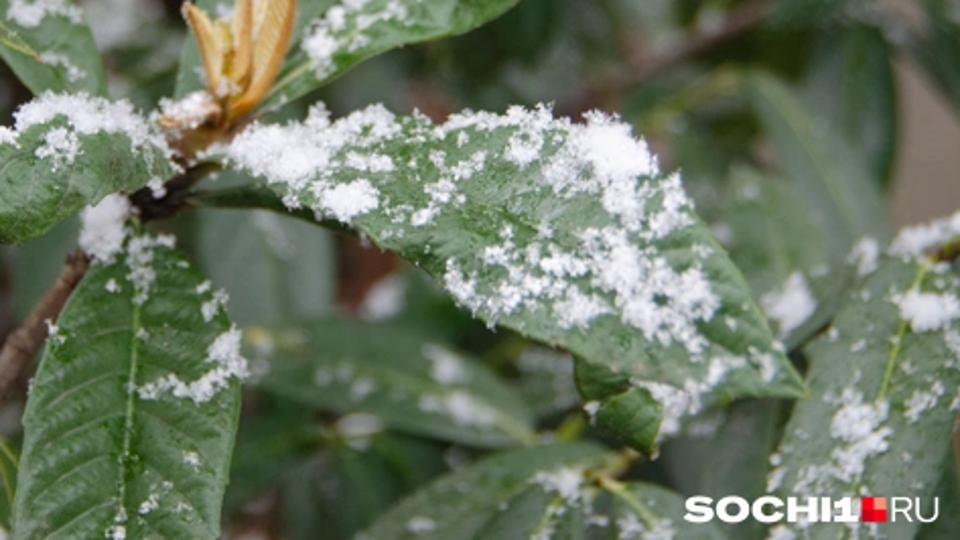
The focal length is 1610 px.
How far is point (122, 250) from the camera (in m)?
0.482
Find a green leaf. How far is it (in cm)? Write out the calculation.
Location: (540, 238)
Opposite edges: (256, 124), (796, 380)
Span in the image = √((796 − 256)² + (380 − 124)²) = 598 px
Actual span ≈ 16.0 cm
Depth = focal length × actual span ÷ span in the image = 1610 × 16.0 ÷ 598 = 43.1 cm
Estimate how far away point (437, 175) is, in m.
0.442
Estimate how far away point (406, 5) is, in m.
0.493
